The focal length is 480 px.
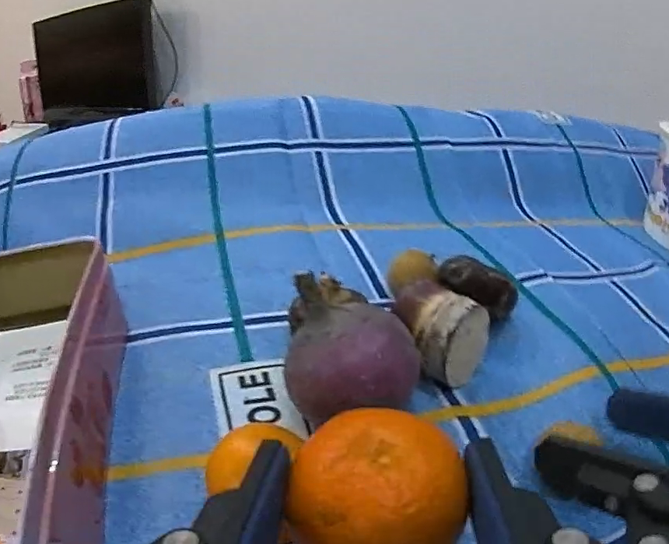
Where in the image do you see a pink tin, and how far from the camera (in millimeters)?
[83,359], 153 millimeters

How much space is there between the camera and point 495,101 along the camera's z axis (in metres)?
1.192

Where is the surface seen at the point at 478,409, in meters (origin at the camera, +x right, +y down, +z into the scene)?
(0.059, 0.056, 0.183)

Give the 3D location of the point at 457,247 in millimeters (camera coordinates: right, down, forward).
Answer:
(76, -16, 290)

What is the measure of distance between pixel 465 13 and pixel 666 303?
113.0cm

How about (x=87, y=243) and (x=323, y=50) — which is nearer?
(x=87, y=243)

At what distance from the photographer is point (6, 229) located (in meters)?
0.275

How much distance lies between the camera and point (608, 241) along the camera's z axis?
0.319 metres

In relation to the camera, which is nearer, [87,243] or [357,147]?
[87,243]

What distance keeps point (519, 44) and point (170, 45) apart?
46.94 inches

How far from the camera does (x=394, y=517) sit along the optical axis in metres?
0.089

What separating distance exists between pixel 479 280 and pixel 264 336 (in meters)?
0.104

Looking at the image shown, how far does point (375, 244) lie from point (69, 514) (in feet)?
0.737

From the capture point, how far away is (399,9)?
1181 millimetres

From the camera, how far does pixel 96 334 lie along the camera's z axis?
173 mm

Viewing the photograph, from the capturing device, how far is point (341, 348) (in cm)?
15.5

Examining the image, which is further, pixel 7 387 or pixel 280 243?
pixel 280 243

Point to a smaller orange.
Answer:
(243, 461)

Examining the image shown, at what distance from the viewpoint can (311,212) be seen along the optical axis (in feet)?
1.042
